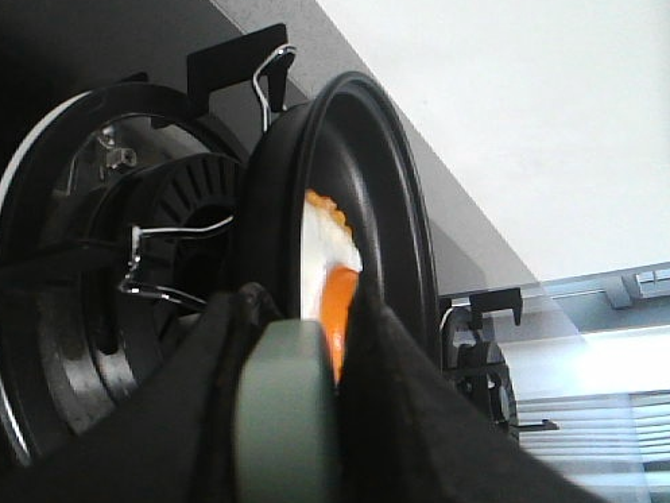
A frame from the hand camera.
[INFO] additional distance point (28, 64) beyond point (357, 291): 11 cm.
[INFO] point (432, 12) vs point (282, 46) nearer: Point (282, 46).
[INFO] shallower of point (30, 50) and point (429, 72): Point (30, 50).
